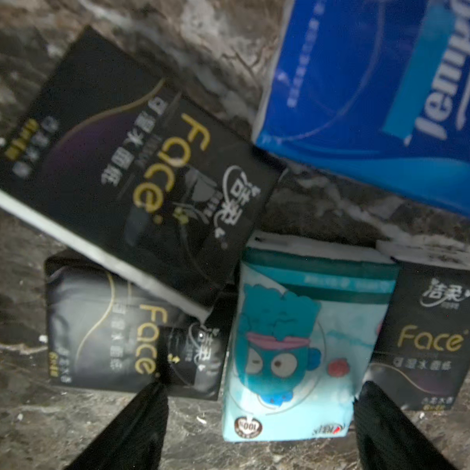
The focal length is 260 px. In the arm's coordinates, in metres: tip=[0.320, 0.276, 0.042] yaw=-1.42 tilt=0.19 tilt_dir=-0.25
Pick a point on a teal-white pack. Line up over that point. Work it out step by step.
Teal-white pack: at (291, 345)
Where the gripper would land: (258, 390)
Gap right in the picture ≈ 0.011 m
Gap up in the picture ≈ 0.019 m
Picture right, in the arm's axes = (cos(yaw), sin(yaw)) = (cos(-1.42), sin(-1.42)) = (0.150, -0.989)
Picture up, in the arm's axes = (-sin(yaw), cos(yaw)) = (0.989, 0.150)
Move = gap right · picture right + gap up · picture up = 0.011 · (0.150, -0.989) + 0.019 · (0.989, 0.150) = (0.020, -0.008) m
Target = tip + move = (0.320, 0.276) + (0.020, -0.008) = (0.340, 0.268) m
Length of the move = √(0.020² + (-0.008)²) = 0.022 m
Already lined up (within 0.02 m)? 0.022 ≥ 0.02, so no
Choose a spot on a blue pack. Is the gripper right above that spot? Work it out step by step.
Blue pack: at (414, 102)
Where the gripper would land: (258, 390)
Gap right in the picture ≈ 0.040 m
Gap up in the picture ≈ 0.089 m
Picture right, in the arm's axes = (cos(yaw), sin(yaw)) = (cos(-1.42), sin(-1.42)) = (0.150, -0.989)
Picture up, in the arm's axes = (-sin(yaw), cos(yaw)) = (0.989, 0.150)
Move = gap right · picture right + gap up · picture up = 0.040 · (0.150, -0.989) + 0.089 · (0.989, 0.150) = (0.094, -0.026) m
Target = tip + move = (0.320, 0.276) + (0.094, -0.026) = (0.414, 0.250) m
Length of the move = √(0.094² + (-0.026)²) = 0.098 m
Lined up (within 0.02 m)? 0.098 ≥ 0.02, so no
